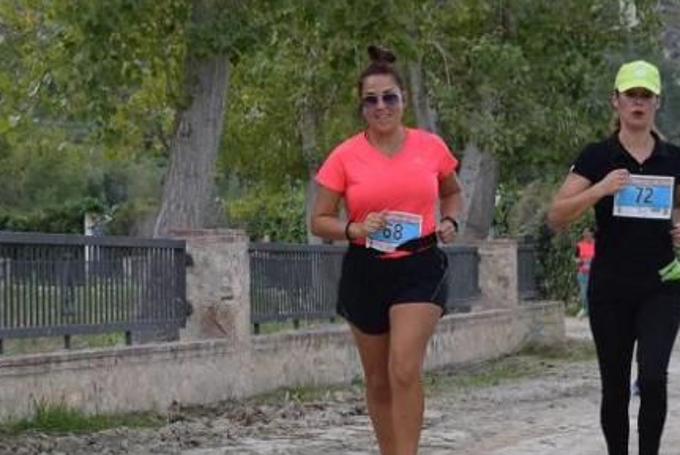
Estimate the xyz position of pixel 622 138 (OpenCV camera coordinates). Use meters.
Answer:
(1.29, -0.41, 9.93)

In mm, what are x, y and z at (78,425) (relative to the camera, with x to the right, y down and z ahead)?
(-1814, 1376, 15351)

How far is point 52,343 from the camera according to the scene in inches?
676

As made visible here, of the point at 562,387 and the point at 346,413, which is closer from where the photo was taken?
the point at 346,413

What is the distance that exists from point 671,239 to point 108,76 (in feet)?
45.9

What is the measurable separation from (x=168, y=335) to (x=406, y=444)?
29.5ft

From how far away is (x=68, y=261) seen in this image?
17.1 meters

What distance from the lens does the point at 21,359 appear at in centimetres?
1531

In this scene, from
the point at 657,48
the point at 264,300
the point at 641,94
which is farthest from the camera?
the point at 657,48

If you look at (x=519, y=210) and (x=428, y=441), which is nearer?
(x=428, y=441)

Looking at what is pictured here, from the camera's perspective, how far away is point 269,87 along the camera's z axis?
1688 inches

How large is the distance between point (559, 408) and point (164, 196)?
7.72 m

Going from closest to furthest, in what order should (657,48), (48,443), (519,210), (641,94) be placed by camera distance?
(641,94) → (48,443) → (657,48) → (519,210)

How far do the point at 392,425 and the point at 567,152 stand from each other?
2344 centimetres

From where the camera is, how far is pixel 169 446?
1421 centimetres

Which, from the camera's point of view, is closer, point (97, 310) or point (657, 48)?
point (97, 310)

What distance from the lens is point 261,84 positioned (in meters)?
41.5

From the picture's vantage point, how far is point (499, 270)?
29389 mm

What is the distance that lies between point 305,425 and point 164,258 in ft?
11.1

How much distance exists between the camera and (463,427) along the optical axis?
15459 millimetres

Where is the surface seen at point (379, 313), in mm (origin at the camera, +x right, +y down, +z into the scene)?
(180, 393, 10005)

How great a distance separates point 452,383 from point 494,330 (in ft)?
19.7

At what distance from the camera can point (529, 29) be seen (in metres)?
31.5
